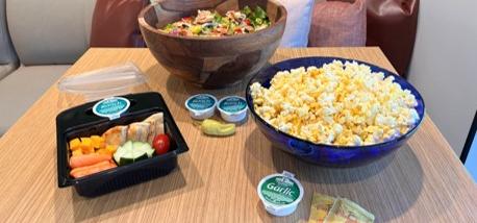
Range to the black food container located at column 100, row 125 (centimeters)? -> 83.2
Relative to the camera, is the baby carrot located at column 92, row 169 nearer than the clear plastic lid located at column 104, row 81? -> yes
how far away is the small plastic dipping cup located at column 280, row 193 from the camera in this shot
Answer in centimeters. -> 75.0
